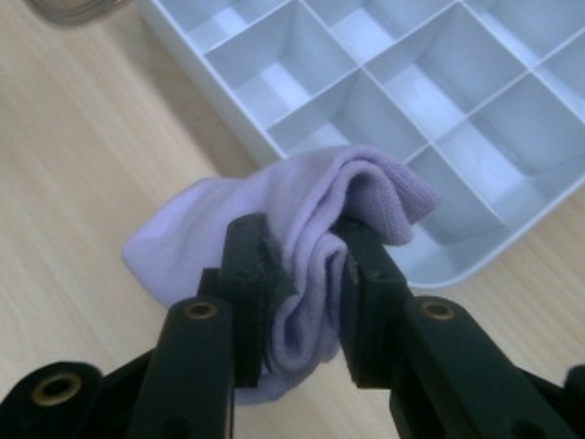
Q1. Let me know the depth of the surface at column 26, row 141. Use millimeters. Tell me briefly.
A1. About 275 millimeters from the camera.

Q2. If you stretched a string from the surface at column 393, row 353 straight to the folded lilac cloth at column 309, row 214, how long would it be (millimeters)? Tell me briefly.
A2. Roughly 32 millimeters in a straight line.

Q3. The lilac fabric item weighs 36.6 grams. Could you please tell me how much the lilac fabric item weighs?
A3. 36.6 grams

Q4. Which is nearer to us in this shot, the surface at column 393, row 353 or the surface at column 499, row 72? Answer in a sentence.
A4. The surface at column 393, row 353 is nearer.

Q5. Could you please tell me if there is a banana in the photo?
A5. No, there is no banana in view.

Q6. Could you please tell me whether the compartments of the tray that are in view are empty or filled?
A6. The compartments in view look empty.

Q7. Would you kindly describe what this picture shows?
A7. A black two-fingered gripper is holding a folded lilac fabric item, possibly a sock, beside a pale divided tray on a light wood-look surface.

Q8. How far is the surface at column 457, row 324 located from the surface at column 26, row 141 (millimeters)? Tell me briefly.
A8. Roughly 313 millimeters in a straight line.

